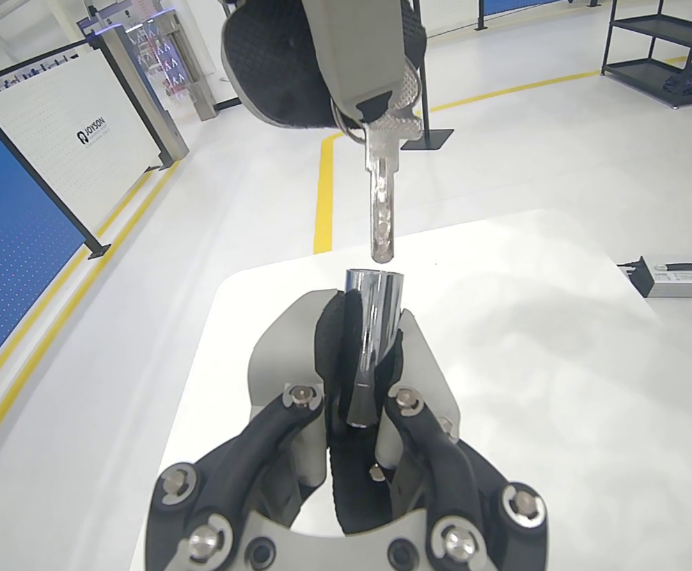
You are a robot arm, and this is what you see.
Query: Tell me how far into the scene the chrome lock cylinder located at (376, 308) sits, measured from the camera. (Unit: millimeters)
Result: 100
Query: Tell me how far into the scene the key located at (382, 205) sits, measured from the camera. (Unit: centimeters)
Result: 10.8
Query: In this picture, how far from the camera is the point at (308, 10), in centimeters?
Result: 8.3
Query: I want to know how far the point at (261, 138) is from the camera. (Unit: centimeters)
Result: 339.7
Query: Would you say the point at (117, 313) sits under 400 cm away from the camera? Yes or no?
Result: yes
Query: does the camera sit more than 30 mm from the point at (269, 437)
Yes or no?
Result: yes
